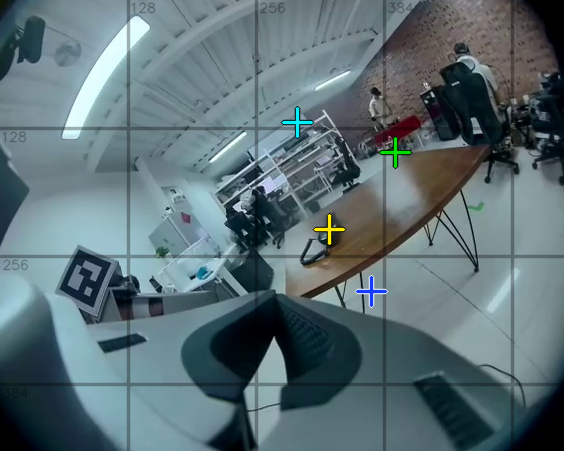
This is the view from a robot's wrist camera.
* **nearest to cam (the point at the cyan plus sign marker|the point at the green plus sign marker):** the point at the green plus sign marker
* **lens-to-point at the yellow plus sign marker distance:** 0.51 meters
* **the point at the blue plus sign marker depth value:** 0.93 meters
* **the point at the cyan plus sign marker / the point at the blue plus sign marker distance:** 4.56 meters
